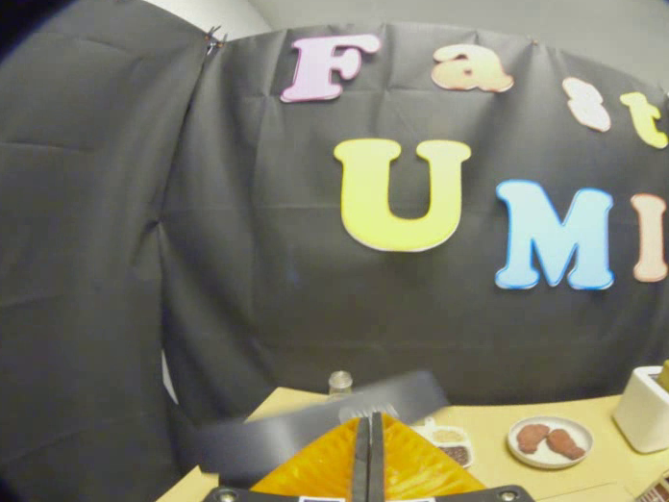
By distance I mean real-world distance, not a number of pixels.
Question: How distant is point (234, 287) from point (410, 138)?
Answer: 26.3 inches

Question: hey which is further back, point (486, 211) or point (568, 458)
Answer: point (486, 211)

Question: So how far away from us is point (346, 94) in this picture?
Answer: 31.3 inches

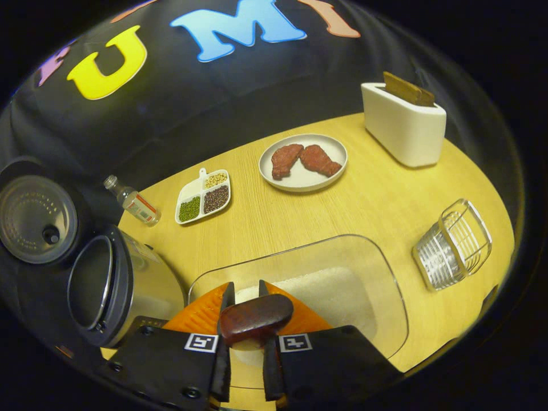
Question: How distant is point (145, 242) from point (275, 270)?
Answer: 15.7 inches

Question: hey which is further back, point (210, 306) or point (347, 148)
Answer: point (347, 148)

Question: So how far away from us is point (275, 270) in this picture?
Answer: 11.2 inches

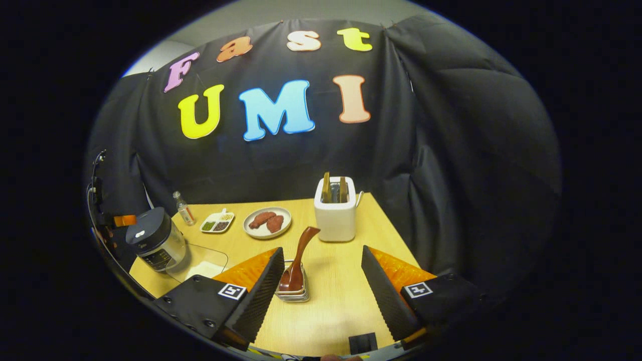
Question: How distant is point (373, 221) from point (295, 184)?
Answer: 19.3 inches

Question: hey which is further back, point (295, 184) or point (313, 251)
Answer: point (295, 184)

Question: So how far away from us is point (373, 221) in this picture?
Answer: 23.8 inches

